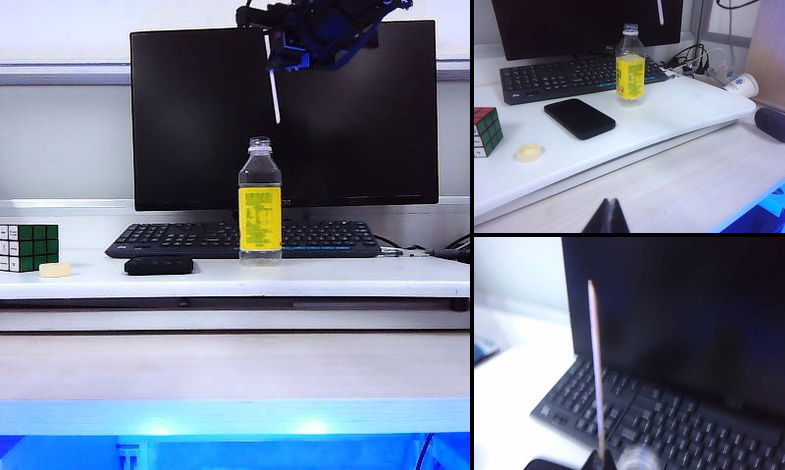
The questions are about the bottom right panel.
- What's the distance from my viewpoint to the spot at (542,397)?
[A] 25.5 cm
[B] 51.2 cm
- B
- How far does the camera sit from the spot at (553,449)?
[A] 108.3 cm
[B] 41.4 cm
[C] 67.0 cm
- B
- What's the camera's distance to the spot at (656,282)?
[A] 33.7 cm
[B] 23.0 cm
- A
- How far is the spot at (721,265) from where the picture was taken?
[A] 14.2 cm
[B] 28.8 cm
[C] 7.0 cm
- B
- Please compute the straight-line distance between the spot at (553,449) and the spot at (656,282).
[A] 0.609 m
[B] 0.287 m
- B
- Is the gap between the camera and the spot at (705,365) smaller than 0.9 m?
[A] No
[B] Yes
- B
